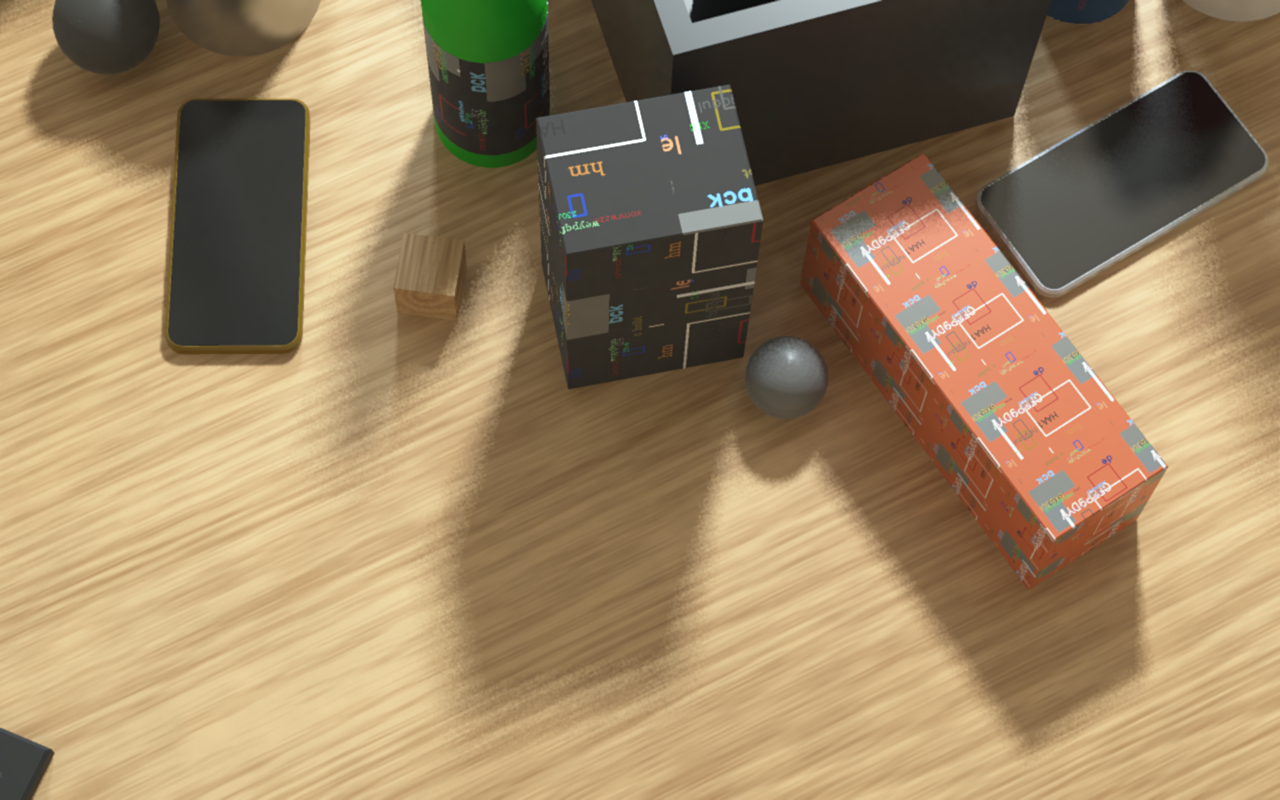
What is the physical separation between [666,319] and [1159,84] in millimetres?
326

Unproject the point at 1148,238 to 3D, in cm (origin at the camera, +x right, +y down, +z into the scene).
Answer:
(27.0, -8.6, 140.1)

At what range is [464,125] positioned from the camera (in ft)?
4.518

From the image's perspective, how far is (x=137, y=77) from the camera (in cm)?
143.4

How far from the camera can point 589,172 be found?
4.041 feet

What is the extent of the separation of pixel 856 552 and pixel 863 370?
100 mm

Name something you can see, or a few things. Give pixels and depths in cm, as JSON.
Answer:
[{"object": "box", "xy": [978, 371], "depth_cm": 129.3}, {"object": "ball", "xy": [786, 377], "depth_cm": 133.1}]

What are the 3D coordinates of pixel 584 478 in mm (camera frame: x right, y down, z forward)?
(-28, 40, 1353)

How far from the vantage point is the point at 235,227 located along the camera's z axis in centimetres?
139.3

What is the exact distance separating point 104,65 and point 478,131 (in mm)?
205

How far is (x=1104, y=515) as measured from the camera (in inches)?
50.59

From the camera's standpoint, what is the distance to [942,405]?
1299 millimetres

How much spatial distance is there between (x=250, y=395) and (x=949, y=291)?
14.32 inches

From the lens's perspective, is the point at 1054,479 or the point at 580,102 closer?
the point at 1054,479

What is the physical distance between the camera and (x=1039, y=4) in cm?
132.0

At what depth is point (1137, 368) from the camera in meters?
1.382

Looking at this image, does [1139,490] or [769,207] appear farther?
[769,207]
